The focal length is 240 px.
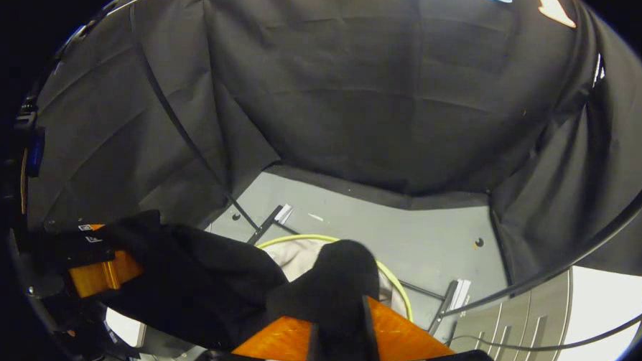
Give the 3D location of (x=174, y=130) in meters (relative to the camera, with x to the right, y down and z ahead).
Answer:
(-0.599, -0.247, 0.777)

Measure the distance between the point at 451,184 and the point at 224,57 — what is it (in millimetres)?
1128

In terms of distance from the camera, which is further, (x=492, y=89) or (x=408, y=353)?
(x=492, y=89)

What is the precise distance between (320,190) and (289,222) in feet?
0.73

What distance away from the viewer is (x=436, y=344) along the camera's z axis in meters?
0.07

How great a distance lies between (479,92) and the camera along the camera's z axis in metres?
0.55

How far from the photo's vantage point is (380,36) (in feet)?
1.83

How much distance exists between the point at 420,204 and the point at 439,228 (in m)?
0.15

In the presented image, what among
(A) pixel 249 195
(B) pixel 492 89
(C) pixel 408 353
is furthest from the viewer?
(A) pixel 249 195

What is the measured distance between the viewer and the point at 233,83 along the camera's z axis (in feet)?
2.79

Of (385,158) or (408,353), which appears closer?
(408,353)

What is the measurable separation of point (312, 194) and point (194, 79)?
0.80 m

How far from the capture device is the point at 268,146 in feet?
3.61

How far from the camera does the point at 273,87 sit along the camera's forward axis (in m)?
0.81

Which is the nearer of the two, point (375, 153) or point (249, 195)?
point (375, 153)

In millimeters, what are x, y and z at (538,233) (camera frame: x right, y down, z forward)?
(890, 217, 597)

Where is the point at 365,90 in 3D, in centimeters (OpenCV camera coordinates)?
(14.0, -34.2, 70.2)

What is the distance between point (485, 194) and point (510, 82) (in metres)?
0.63

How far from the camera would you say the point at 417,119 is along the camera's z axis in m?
0.70

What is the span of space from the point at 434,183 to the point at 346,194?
38.2 cm

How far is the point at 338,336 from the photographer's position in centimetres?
9.7

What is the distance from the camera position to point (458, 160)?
29.35 inches

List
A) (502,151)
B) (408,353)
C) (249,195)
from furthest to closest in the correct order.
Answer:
(249,195) → (502,151) → (408,353)
